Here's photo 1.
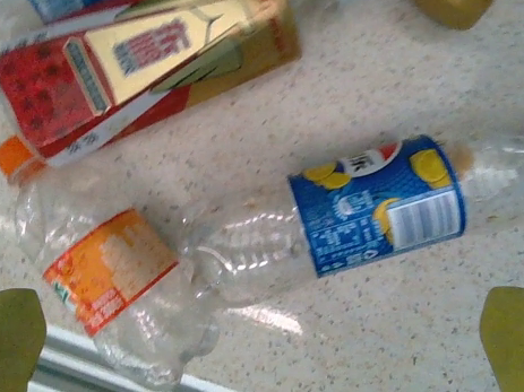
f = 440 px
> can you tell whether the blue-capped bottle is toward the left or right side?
right
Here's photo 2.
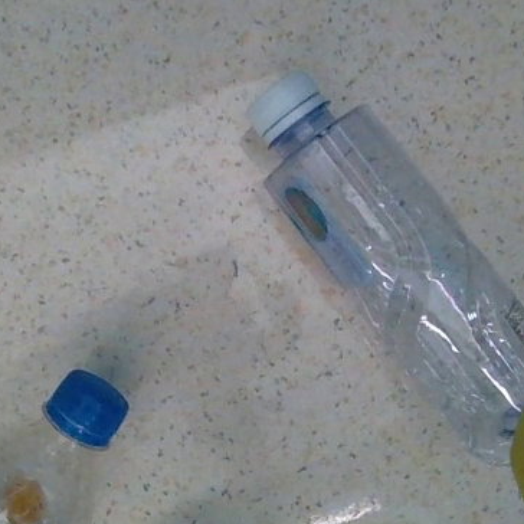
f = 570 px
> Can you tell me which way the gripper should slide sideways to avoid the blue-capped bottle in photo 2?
right
